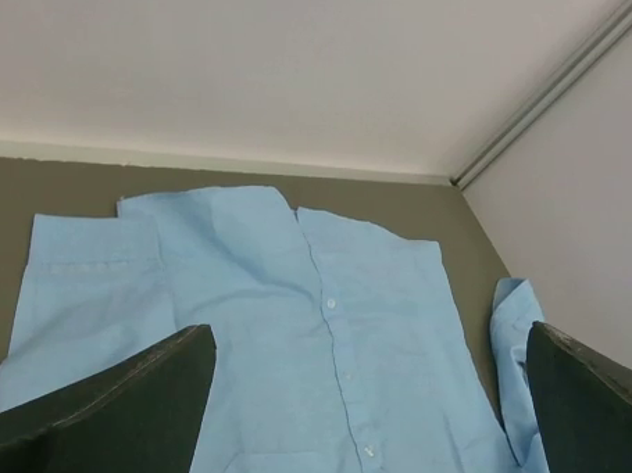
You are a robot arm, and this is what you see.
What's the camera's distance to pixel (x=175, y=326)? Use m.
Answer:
Roughly 0.488 meters.
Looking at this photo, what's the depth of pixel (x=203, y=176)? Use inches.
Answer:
Roughly 27.0 inches from the viewpoint.
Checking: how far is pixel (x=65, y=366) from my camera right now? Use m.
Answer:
The camera is 0.436 meters from pixel (x=65, y=366).
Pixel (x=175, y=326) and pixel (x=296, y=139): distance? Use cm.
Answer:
~35.2 centimeters
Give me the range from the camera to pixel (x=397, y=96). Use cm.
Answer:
Pixel (x=397, y=96) sits about 75.3 centimeters away.
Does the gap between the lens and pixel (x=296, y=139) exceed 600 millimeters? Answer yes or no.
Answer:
yes
